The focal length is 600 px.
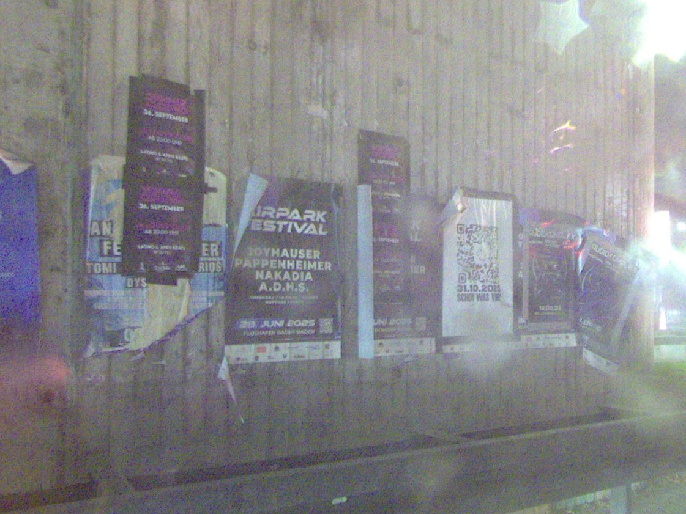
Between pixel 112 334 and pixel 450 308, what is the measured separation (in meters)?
1.80

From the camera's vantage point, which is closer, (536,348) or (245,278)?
(245,278)

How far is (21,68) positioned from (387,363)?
6.72ft

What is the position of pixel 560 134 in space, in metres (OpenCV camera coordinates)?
(1.41, -0.76, 3.92)

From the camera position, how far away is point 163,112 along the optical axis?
8.50 feet

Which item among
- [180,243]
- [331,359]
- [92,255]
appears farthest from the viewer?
[331,359]

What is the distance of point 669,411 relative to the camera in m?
6.83

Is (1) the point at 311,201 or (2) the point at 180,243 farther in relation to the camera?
(1) the point at 311,201

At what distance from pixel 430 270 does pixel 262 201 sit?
1026 mm

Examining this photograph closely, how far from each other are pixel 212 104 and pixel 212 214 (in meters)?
0.46

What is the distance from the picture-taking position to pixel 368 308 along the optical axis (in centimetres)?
306

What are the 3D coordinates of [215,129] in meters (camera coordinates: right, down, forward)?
(-0.56, -0.54, 2.71)

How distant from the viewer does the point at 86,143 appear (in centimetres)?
243

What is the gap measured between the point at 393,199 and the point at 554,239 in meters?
1.27

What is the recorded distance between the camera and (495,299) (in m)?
3.52

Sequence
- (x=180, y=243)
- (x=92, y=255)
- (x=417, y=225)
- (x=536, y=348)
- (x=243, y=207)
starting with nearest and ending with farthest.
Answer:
(x=92, y=255)
(x=180, y=243)
(x=243, y=207)
(x=417, y=225)
(x=536, y=348)

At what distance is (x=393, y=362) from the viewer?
3164 mm

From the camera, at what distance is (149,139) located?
2546 millimetres

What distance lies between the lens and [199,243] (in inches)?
105

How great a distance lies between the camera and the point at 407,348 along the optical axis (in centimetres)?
321

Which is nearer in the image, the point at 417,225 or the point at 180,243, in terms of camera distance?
the point at 180,243

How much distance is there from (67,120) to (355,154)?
131 cm

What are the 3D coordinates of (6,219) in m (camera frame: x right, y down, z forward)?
(-1.28, -0.14, 2.34)
